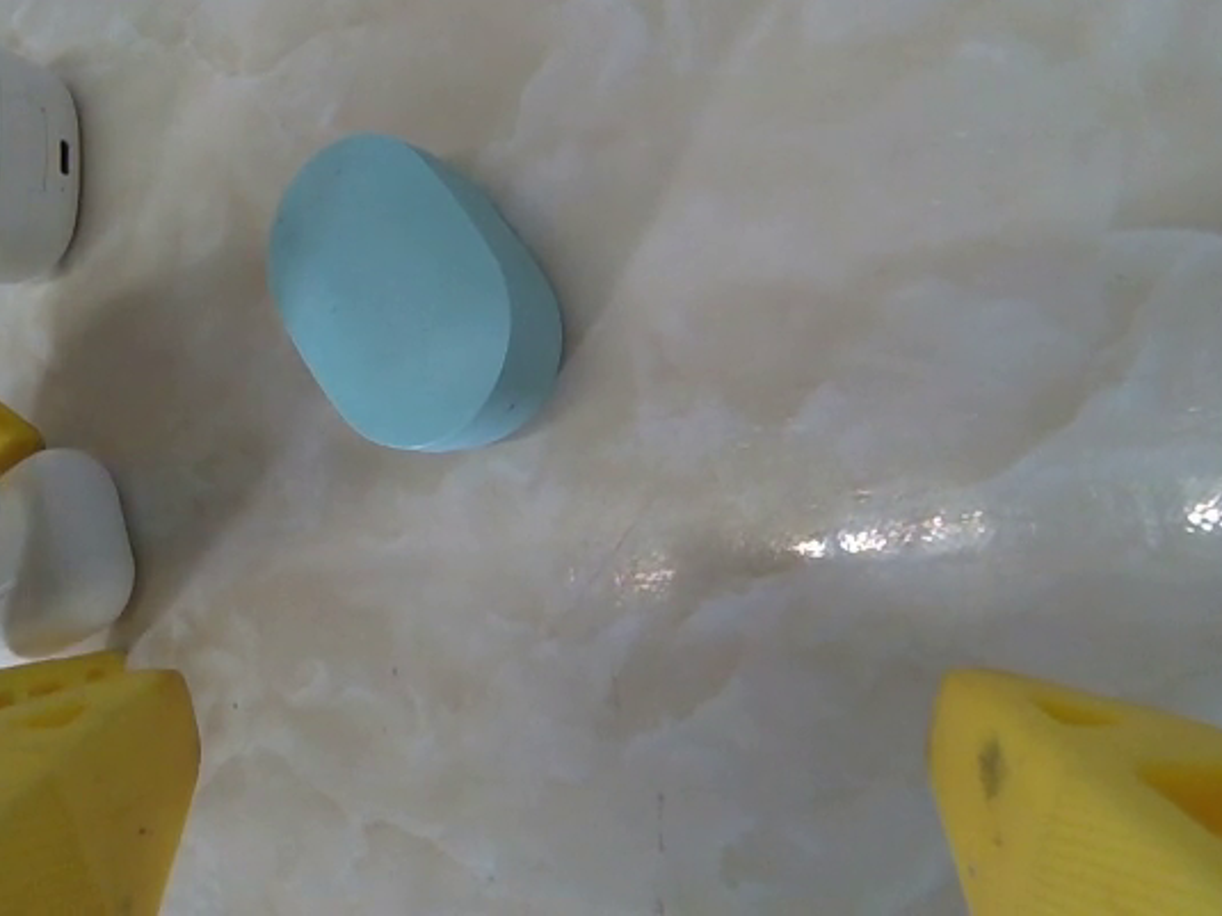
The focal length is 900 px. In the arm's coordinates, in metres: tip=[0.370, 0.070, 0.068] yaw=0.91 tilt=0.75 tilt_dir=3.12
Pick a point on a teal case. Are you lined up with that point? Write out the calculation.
Teal case: at (416, 293)
Going straight down, the gripper lands at: (735, 637)
Gap right in the image ≈ -0.042 m
Gap up in the image ≈ 0.054 m
Image right, in the arm's axes = (cos(yaw), sin(yaw)) = (cos(0.91), sin(0.91)) = (0.614, 0.790)
Image up, in the arm's axes = (-sin(yaw), cos(yaw)) = (-0.790, 0.614)
Move = gap right × image right + gap up × image up = -0.042 × (0.614, 0.790) + 0.054 × (-0.790, 0.614) = (-0.068, 0.000) m
Target = tip + move = (0.370, 0.070) + (-0.068, 0.000) = (0.302, 0.070) m
Length of the move = √((-0.068)² + 0.000²) = 0.068 m
Lined up (within 0.02 m)? 0.068 ≥ 0.02, so no
